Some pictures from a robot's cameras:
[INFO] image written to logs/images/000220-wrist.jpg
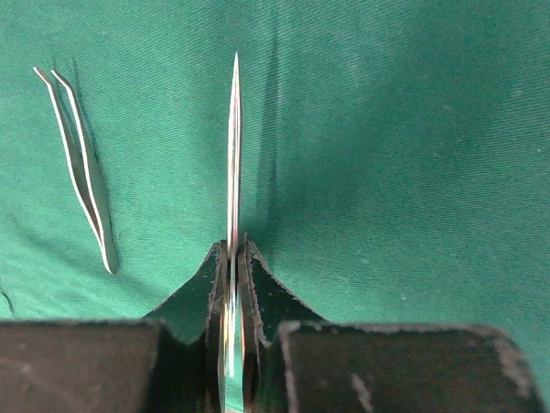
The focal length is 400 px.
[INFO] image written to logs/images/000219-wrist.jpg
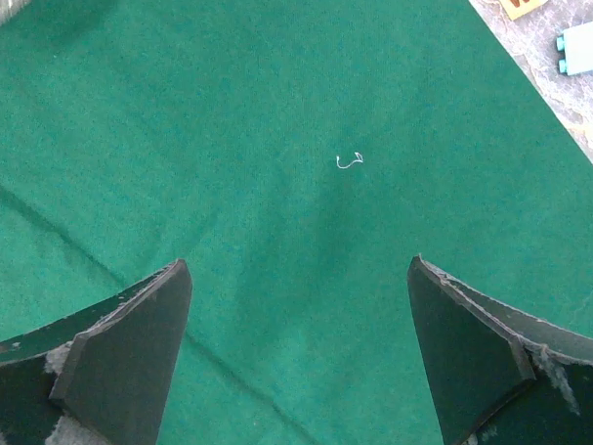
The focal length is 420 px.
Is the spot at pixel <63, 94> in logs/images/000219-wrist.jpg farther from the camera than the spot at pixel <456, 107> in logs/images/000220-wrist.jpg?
Yes

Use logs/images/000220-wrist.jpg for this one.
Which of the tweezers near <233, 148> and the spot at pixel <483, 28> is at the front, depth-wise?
spot at pixel <483, 28>

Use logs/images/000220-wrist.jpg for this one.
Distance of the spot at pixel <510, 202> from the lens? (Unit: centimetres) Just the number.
11.0

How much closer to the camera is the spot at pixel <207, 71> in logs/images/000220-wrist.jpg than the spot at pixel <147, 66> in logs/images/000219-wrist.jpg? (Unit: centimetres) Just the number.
13.7

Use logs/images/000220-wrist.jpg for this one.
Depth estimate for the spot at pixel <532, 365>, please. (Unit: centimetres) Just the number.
14.1

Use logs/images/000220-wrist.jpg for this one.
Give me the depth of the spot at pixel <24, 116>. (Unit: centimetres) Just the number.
14.8

